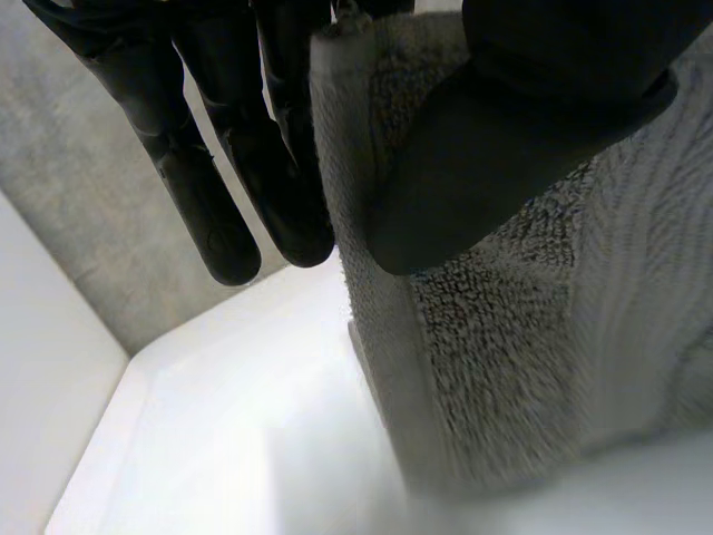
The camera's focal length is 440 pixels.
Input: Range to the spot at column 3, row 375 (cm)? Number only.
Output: 41.5
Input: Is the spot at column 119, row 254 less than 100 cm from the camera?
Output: Yes.
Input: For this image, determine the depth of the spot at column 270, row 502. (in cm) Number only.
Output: 30.0
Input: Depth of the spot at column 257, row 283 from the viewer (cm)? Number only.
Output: 67.1
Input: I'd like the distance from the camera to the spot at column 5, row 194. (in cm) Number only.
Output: 57.7
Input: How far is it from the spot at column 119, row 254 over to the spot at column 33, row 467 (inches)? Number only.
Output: 12.4
